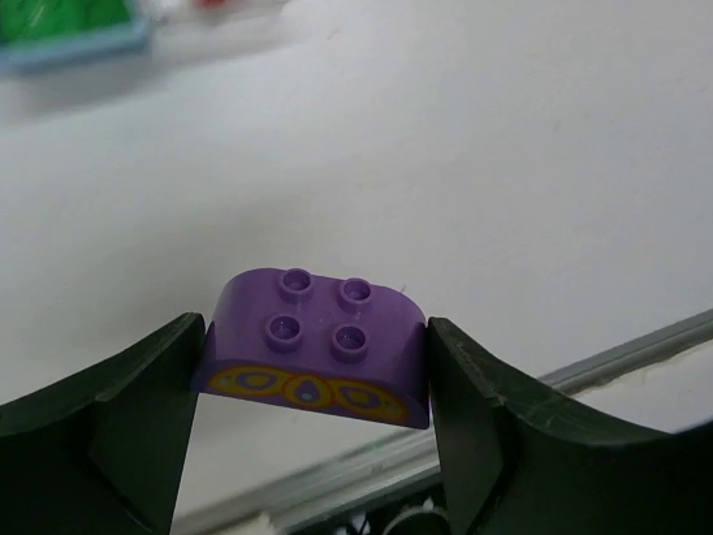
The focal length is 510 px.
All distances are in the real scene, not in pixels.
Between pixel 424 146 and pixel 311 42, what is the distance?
9.8 centimetres

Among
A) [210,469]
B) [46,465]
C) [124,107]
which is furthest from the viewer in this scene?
[210,469]

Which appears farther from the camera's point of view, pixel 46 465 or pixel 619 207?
pixel 619 207

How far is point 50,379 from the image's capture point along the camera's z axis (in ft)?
1.024

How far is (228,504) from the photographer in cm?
38.2

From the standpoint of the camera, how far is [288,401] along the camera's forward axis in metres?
0.127

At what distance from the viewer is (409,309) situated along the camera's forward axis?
13.5 cm

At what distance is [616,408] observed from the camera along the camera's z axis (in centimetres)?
47.1

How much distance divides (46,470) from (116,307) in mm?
269

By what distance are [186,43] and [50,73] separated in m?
0.074

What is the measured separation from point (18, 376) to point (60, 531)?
0.291 m

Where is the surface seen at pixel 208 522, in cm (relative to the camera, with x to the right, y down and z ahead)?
(-11.3, 19.5, 38.2)

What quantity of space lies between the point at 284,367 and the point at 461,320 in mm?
292

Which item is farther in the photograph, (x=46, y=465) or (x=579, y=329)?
(x=579, y=329)

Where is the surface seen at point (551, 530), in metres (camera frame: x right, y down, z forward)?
(0.025, 0.034, 0.066)

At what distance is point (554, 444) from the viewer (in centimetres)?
6.2

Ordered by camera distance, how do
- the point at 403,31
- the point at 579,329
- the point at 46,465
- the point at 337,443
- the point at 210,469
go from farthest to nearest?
the point at 579,329 → the point at 337,443 → the point at 210,469 → the point at 403,31 → the point at 46,465

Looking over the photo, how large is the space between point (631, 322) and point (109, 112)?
43.3cm

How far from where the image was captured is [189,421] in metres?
0.130

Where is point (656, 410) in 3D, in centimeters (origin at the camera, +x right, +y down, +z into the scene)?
(28.2, 13.5, 48.9)

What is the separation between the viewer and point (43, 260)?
29.0cm

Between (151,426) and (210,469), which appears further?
(210,469)

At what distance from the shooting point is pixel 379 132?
0.329 m
